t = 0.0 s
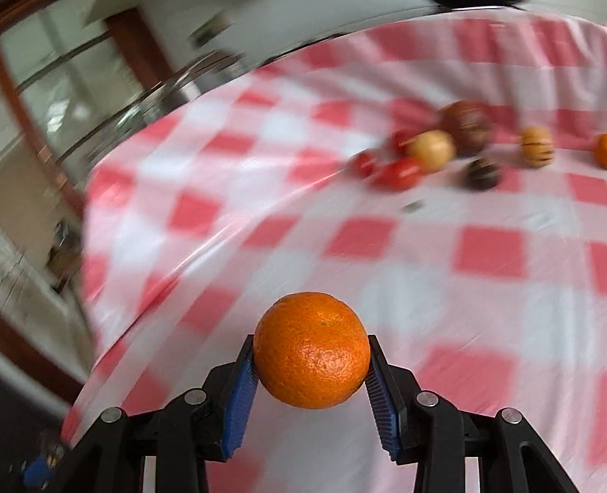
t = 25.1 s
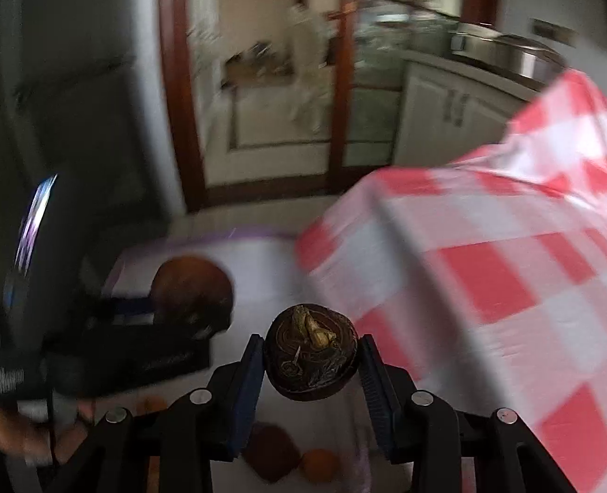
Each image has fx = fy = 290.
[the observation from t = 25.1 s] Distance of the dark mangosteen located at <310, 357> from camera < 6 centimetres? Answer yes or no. no
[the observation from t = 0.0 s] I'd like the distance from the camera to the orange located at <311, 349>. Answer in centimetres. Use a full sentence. Relative to the camera, the orange located at <311, 349> sits at a depth of 8.9 centimetres.
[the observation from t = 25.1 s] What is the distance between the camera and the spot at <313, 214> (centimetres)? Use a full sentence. The distance between the lens and the spot at <313, 214> is 140.5 centimetres.
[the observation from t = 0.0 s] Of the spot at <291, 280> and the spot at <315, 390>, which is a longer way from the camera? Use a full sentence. For the spot at <291, 280> versus the spot at <315, 390>, the deeper object is the spot at <291, 280>.
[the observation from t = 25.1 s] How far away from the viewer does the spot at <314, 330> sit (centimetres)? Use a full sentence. The range from the camera to the spot at <314, 330> is 10.6 centimetres.
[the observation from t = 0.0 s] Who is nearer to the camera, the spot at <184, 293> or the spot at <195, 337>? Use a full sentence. When the spot at <184, 293> and the spot at <195, 337> are compared by distance to the camera, the closer is the spot at <195, 337>.
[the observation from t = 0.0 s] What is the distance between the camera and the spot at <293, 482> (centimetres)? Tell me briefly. The spot at <293, 482> is at a depth of 11.7 centimetres.
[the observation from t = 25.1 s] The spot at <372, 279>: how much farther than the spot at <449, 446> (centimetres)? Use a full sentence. The depth gap between the spot at <449, 446> and the farther spot at <372, 279> is 13.6 centimetres.
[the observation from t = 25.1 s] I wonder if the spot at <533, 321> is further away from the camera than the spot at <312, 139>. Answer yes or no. no
